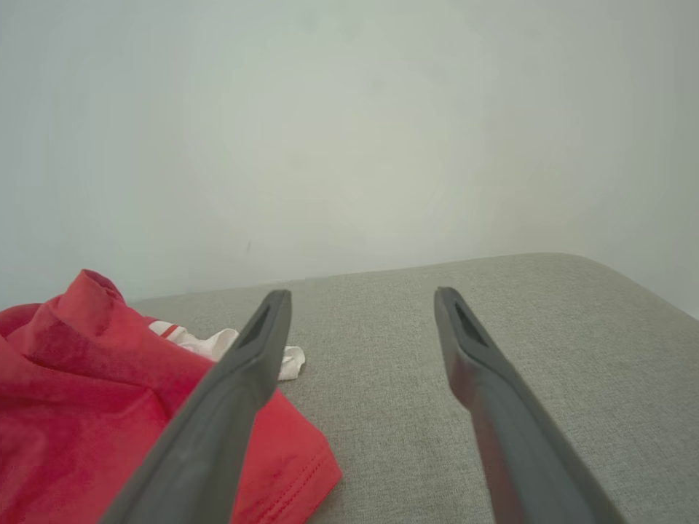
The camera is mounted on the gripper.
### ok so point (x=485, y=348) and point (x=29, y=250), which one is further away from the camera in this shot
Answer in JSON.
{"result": "point (x=29, y=250)"}

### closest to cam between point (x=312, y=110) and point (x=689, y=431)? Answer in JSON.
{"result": "point (x=689, y=431)"}

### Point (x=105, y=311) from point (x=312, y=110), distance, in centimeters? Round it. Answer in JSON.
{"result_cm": 42}

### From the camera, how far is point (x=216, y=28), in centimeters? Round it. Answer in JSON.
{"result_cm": 51}

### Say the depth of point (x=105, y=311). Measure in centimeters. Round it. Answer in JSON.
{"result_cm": 21}

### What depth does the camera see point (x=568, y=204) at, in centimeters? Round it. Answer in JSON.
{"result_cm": 59}

